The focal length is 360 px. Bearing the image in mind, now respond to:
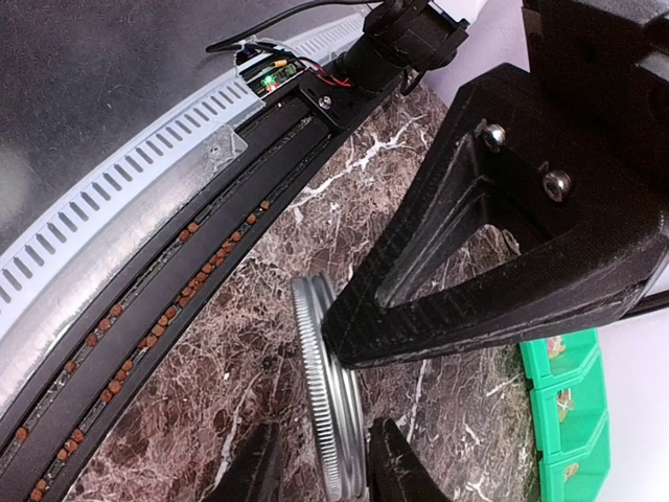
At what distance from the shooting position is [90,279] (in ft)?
0.646

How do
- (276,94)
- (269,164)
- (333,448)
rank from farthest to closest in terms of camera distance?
(276,94) > (269,164) > (333,448)

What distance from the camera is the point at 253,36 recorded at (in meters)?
0.331

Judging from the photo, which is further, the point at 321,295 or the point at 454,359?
the point at 454,359

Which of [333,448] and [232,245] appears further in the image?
[232,245]

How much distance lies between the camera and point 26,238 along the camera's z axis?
17.7 cm

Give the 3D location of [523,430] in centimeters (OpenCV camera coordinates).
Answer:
(27.9, 25.0, 40.7)

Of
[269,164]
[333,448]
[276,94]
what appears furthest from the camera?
[276,94]

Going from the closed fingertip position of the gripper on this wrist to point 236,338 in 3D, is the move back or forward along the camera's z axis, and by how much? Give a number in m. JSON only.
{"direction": "forward", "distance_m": 0.151}

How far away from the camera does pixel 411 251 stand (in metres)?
0.084

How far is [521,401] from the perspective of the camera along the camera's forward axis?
0.419 meters

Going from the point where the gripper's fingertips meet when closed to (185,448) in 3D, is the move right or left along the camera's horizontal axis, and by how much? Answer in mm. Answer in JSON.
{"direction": "left", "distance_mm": 92}

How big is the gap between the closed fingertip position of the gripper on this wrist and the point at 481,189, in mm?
83

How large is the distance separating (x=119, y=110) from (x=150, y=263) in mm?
126

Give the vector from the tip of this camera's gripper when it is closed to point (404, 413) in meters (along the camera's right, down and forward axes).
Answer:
(0.073, 0.098, 0.211)

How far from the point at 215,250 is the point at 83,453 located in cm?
17.1

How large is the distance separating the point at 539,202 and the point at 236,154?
25.5 centimetres

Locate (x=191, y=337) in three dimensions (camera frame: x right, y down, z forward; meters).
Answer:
(-0.090, 0.058, 0.227)

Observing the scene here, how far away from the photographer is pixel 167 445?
0.637 ft

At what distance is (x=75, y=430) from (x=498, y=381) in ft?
1.458

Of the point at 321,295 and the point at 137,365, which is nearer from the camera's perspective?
the point at 321,295

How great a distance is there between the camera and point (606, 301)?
0.067m

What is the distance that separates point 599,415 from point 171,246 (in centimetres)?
64.7

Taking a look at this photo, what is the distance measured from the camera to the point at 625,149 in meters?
0.051

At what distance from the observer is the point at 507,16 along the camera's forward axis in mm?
414

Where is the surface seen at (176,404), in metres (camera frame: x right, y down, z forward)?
(-0.097, 0.100, 0.207)

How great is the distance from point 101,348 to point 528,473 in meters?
0.547
